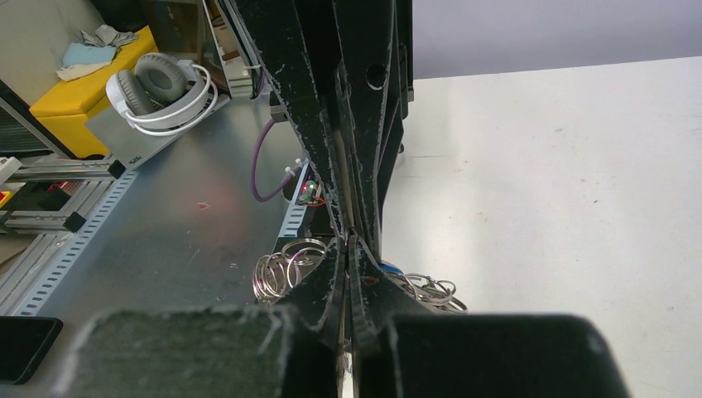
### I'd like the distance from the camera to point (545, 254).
roughly 39.6 centimetres

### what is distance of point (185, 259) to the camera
roughly 50.4 centimetres

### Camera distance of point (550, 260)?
roughly 39.1 centimetres

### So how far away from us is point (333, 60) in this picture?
roughly 13.4 centimetres

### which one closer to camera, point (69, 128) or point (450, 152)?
point (450, 152)

